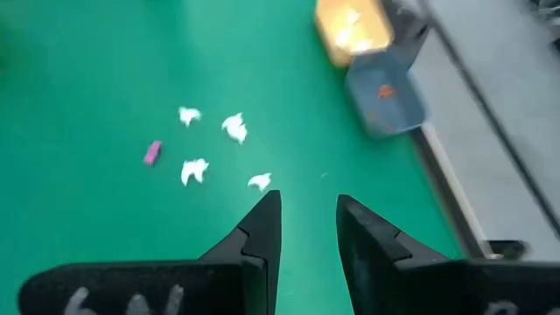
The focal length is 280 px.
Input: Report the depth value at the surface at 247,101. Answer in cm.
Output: 48 centimetres
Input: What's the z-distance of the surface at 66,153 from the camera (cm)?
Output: 40 centimetres
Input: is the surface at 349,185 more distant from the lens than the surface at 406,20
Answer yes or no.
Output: no
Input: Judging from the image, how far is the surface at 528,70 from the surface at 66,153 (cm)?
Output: 247 centimetres
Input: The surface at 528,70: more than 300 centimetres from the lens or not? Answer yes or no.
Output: no
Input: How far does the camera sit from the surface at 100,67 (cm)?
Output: 45 centimetres
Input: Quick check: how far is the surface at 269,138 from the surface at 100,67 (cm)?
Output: 29 centimetres
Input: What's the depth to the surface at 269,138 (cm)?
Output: 47 centimetres
